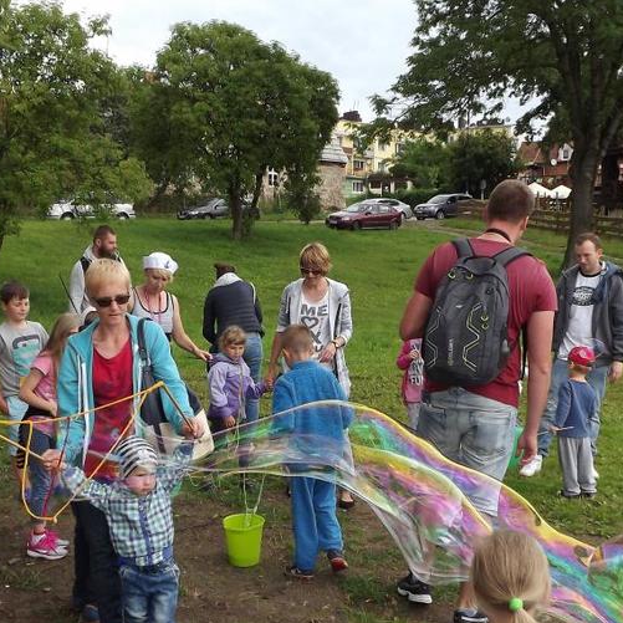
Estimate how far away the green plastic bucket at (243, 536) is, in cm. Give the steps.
Edges: (243, 512), (243, 568)
True size ~ 35.7 cm
Size in pixels = 568 - 512 = 56 px
Focal length ~ 890 px
Depth = focal length * true size / size in pixels = 890 * 35.7 / 56 = 567.4 cm
